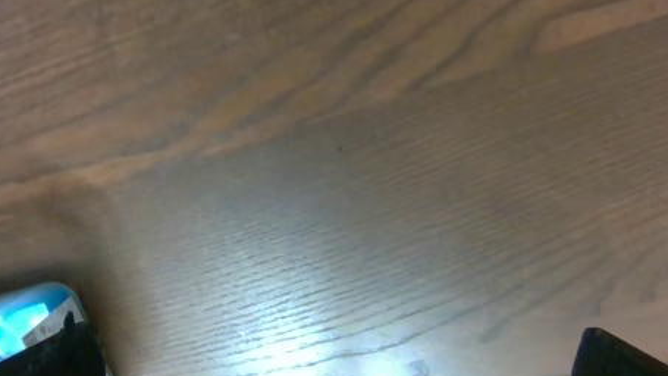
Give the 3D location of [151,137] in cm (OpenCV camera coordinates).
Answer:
(-11.9, -3.3, 31.2)

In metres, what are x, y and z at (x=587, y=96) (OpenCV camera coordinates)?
(0.156, -0.056, 0.289)

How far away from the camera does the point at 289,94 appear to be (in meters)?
0.300

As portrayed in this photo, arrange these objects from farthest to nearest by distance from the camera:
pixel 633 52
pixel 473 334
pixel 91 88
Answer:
pixel 473 334 > pixel 91 88 > pixel 633 52

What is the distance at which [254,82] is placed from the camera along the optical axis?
0.984 ft

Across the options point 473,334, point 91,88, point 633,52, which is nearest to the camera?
point 633,52

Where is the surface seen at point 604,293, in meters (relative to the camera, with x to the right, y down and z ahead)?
(0.181, 0.070, 0.315)

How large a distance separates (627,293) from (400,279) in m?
0.152

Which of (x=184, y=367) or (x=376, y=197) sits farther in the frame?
(x=184, y=367)

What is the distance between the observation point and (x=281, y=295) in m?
0.330

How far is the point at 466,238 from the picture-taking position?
31.3 centimetres

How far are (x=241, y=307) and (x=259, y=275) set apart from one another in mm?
28

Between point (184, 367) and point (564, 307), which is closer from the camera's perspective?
point (564, 307)

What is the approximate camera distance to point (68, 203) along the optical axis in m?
0.326

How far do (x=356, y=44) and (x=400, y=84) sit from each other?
1.43 inches

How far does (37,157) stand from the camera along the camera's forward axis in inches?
12.59

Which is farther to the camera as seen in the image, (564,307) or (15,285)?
(15,285)

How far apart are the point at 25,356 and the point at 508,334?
0.311 metres

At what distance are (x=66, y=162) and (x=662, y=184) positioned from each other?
1.274 ft

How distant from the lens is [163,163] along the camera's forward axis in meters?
0.315

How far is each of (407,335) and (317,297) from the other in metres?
0.068

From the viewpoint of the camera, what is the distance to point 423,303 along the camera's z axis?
32.5cm

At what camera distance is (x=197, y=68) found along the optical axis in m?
0.301
